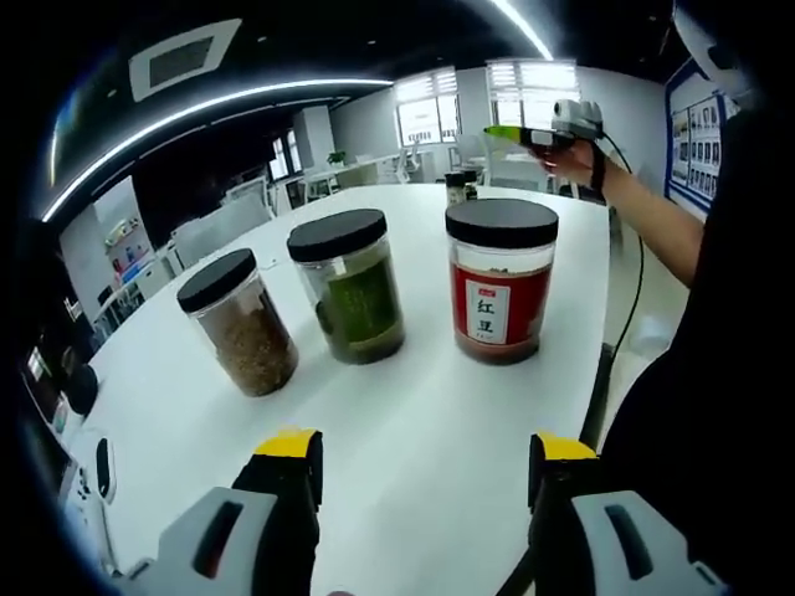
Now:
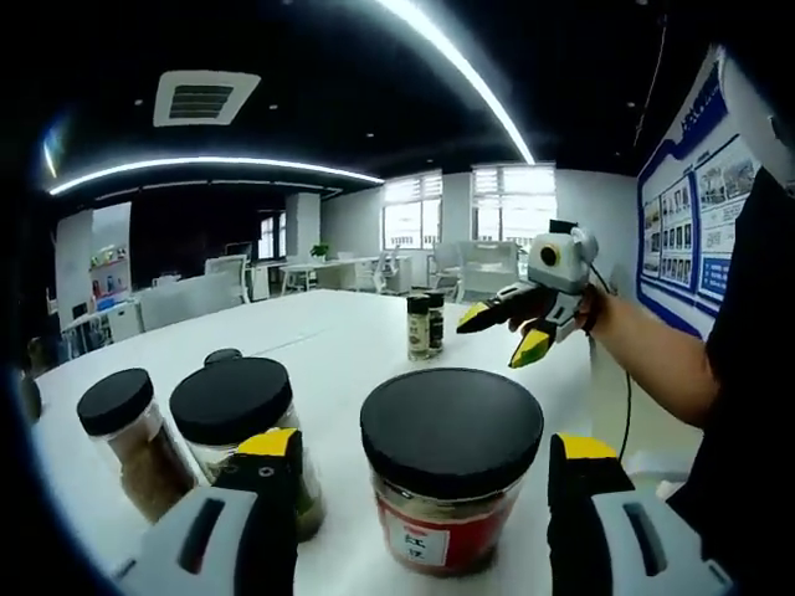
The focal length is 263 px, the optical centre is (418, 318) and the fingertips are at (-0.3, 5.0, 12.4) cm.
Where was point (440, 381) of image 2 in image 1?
[491, 200]
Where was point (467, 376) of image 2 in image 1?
[509, 201]
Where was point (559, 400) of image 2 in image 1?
[579, 263]
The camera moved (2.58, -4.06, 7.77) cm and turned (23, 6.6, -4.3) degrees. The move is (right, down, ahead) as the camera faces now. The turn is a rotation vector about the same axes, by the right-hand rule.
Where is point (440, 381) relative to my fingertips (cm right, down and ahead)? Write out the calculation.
Same point in image 1: (491, 200)
Lens distortion: too large to triangulate
Depth by eye ≈ 13.3 cm
Right of the camera = (x − centre x) × depth ÷ focal length = (440 − 418) × 13.3 ÷ 263 = 1.1 cm
Down from the camera = (y − centre y) × depth ÷ focal length = (381 − 318) × 13.3 ÷ 263 = 3.2 cm
Offset = (right, down, depth) − fingertips = (1.1, 3.2, 13.3) − (-0.3, 5.0, 12.4) = (1.4, -1.8, 0.9) cm
Between the fingers? maybe
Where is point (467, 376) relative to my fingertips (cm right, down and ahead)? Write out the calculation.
Same point in image 1: (509, 201)
Lens distortion: too large to triangulate
Depth by eye ≈ 13.8 cm
Right of the camera ≈ 2.6 cm
Down from the camera ≈ 3.2 cm
Offset = (right, down, depth) − fingertips = (2.6, 3.2, 13.8) − (-0.3, 5.0, 12.4) = (2.9, -1.8, 1.4) cm
Between the fingers? no
